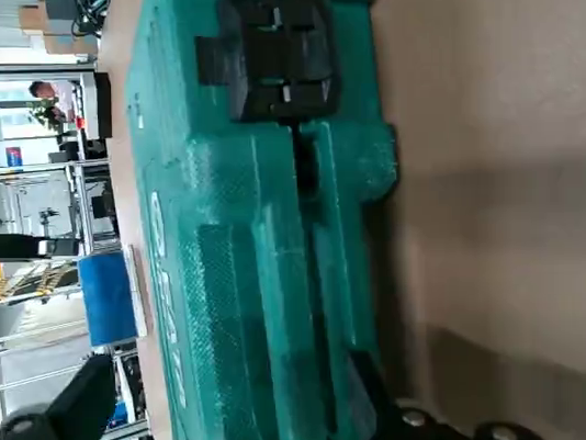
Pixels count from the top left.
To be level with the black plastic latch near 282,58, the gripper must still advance 14 millimetres.
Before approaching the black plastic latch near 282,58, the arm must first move 18 millimetres right and 109 millimetres up.
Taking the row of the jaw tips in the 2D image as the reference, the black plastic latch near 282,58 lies above it.
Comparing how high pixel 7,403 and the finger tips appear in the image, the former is lower.
